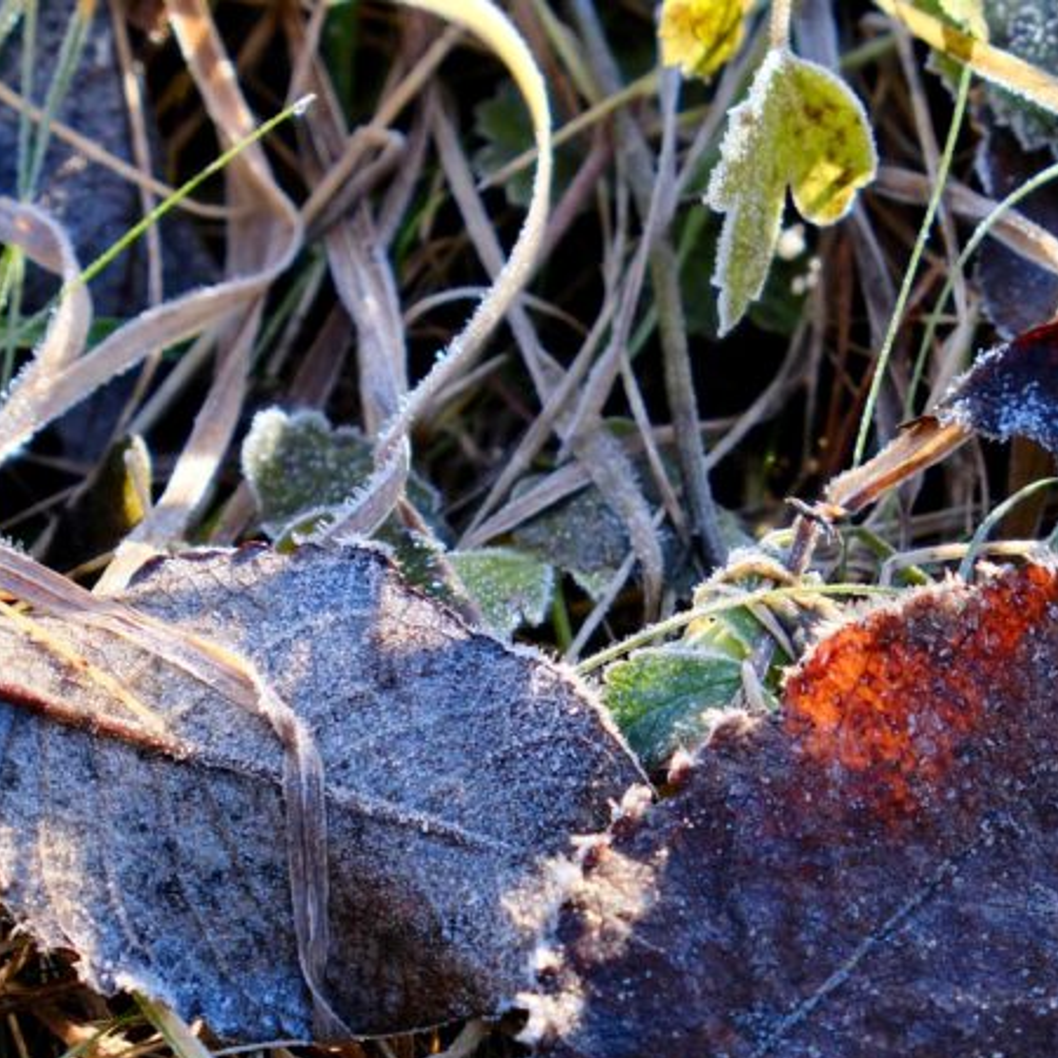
Which of these two is further from the camera: pixel (953, 184), pixel (546, 936)? -> pixel (953, 184)
Tell me which of pixel (15, 812) and pixel (553, 433) sits nearer to the lens. -> pixel (15, 812)
Tell me the distance from the viewpoint to the green leaf at pixel (779, 163). -> about 8.3 inches
Could you work out the distance between pixel (15, 812) and the green leaf at pixel (779, 163)? -> about 3.1 inches
